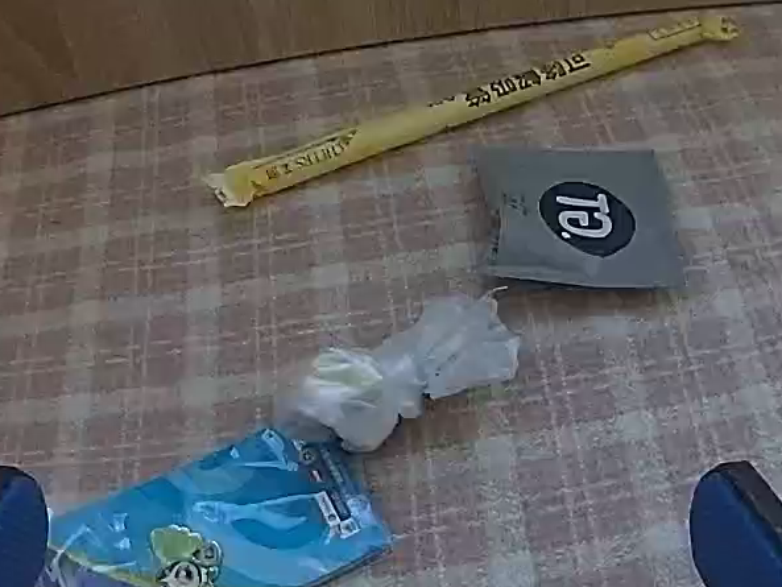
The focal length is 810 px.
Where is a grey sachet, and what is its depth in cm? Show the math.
Pixel: (582, 220)
Endpoints: (491, 216), (672, 220)
Span in pixels = √((672 − 491)² + (220 − 216)²) = 181 px
Physical span ≈ 6.0 cm
Depth = focal length × physical span ÷ span in pixels = 810 × 6.0 ÷ 181 = 26.9 cm
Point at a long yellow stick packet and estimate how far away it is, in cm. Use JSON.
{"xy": [476, 108], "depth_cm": 28.7}
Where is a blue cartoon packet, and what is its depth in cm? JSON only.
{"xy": [212, 550], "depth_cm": 20.2}
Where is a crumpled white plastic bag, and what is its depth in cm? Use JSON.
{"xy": [404, 372], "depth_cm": 23.1}
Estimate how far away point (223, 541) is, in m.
0.204
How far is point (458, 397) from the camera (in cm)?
22.5
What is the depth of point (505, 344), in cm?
23.3
